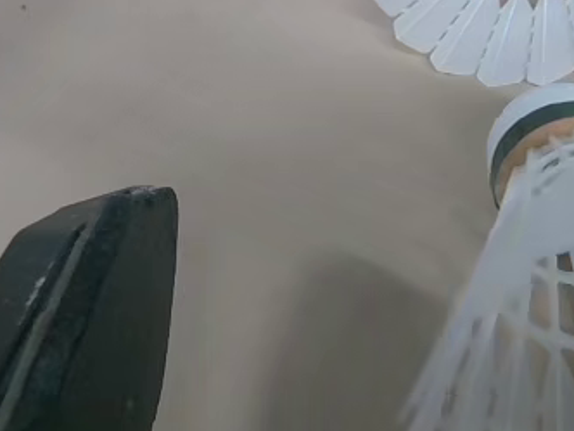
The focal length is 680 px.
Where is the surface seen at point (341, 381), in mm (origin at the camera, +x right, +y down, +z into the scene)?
(9, 27, 113)

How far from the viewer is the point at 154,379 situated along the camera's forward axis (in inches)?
3.47

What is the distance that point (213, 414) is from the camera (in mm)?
113

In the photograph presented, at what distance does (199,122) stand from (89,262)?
9.4 cm

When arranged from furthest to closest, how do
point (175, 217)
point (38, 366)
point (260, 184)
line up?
point (260, 184) → point (175, 217) → point (38, 366)

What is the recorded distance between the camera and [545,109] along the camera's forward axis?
111 mm

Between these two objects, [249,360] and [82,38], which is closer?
[249,360]

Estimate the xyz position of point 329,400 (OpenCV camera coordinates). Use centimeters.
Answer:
(0.7, 2.9, 11.1)

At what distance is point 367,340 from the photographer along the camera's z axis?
0.385 feet

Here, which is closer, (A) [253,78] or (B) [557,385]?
(B) [557,385]

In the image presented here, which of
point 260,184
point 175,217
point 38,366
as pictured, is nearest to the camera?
point 38,366

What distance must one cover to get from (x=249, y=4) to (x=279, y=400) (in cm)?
11.8

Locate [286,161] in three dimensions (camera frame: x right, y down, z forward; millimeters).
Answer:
(0, -12, 149)

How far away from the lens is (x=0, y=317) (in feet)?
0.211

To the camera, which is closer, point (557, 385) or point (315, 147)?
point (557, 385)

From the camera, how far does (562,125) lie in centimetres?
10.5

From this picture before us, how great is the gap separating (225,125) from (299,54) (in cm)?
3.1

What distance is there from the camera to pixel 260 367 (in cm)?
11.7

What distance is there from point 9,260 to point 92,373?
0.048ft

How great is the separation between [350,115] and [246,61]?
3.4cm

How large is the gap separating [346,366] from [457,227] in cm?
3.6

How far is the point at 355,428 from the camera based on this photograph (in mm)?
108

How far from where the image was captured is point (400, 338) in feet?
0.384
